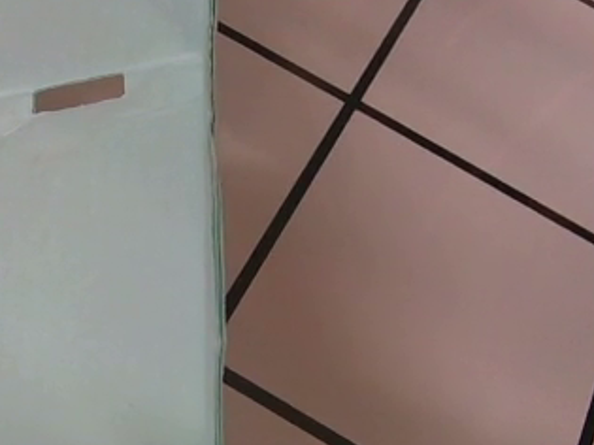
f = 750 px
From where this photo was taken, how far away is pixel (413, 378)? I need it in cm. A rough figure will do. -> 20 cm
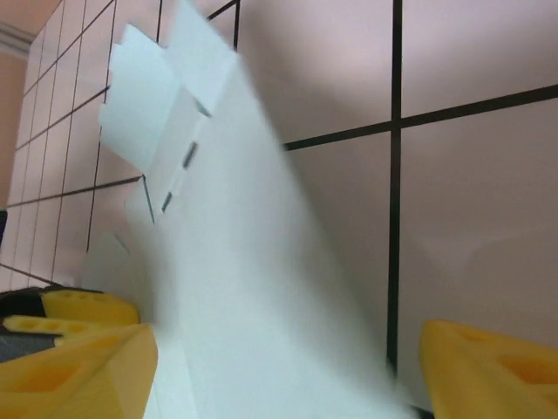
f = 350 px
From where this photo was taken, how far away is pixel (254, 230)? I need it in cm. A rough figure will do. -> 17 cm
